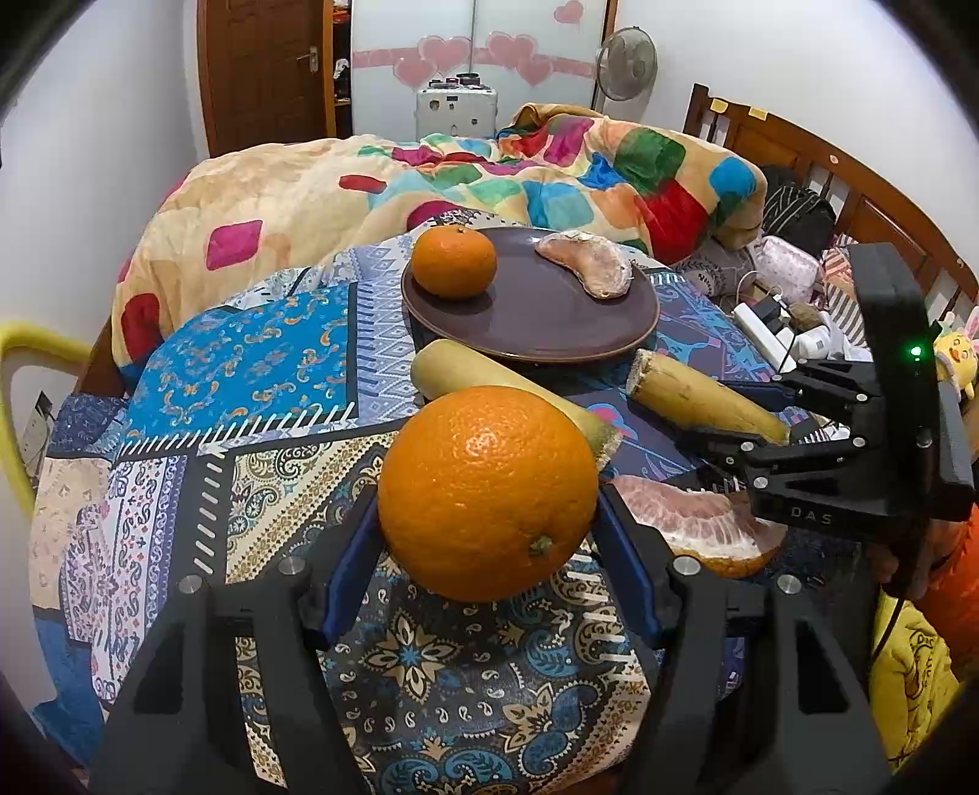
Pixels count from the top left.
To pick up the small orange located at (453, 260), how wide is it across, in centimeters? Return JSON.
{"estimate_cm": 6.0}
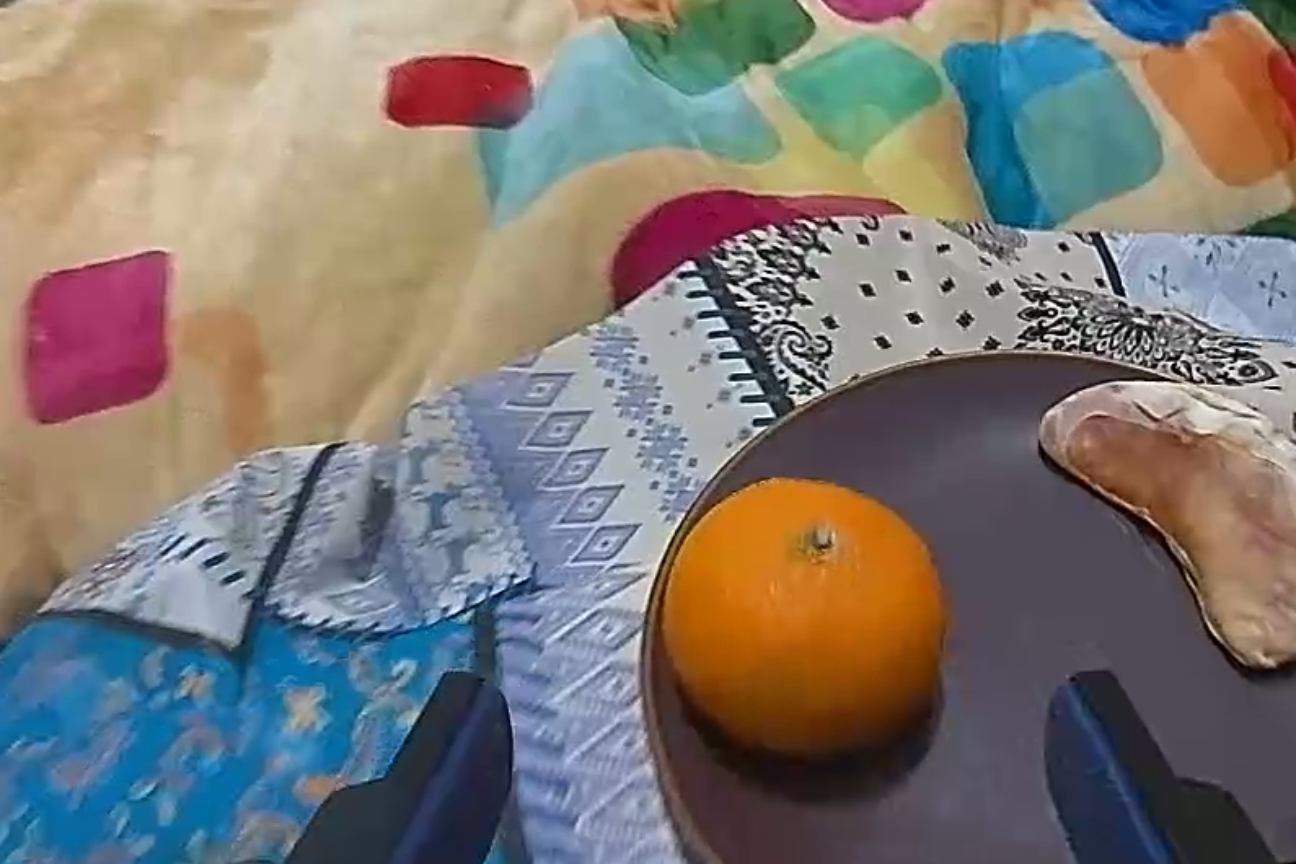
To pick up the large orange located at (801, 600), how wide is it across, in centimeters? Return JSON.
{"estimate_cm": 6.1}
